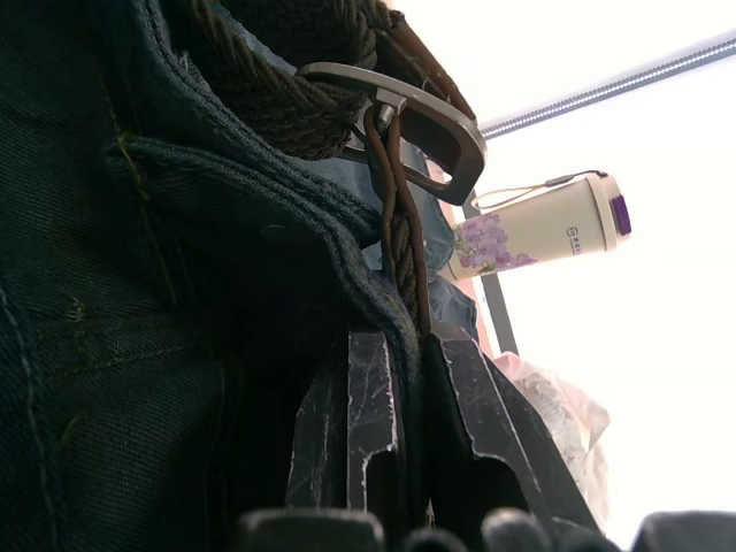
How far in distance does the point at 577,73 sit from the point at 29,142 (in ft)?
2.84

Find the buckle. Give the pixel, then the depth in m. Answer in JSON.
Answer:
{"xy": [426, 115], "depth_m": 0.114}

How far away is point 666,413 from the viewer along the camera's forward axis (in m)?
0.76

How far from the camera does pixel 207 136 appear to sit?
86 mm

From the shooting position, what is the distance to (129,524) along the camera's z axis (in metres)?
0.08

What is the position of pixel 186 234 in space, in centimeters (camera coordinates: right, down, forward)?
(-4.0, -0.9, 9.8)

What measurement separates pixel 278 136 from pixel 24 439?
8.1 centimetres

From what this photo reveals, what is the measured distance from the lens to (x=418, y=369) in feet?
0.26

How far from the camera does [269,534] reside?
0.151 ft

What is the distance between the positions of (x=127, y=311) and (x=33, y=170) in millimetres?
31

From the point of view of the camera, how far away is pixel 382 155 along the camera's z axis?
0.342 ft

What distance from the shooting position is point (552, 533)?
5.3cm

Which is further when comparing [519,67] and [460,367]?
[519,67]

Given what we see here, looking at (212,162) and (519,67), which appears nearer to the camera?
(212,162)

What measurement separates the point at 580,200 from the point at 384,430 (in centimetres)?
48.0

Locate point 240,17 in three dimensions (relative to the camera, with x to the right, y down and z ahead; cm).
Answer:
(-3.5, -7.1, 12.3)

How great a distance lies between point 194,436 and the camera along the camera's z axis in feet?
0.30
